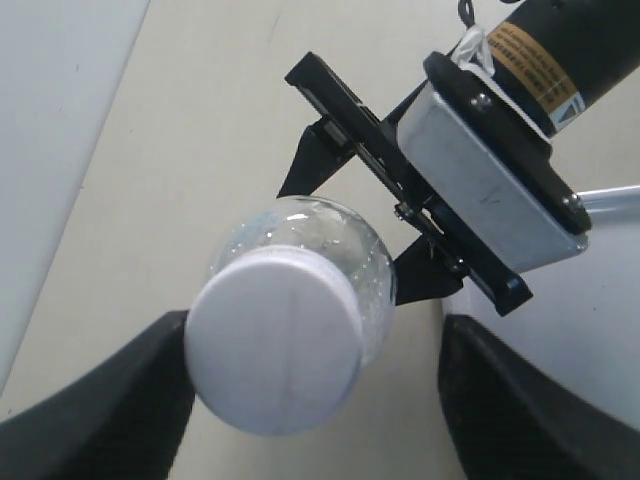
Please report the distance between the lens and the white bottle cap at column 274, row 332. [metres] 0.101m
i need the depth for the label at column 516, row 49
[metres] 0.209m
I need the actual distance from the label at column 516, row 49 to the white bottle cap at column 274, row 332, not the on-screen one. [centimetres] 17.1cm
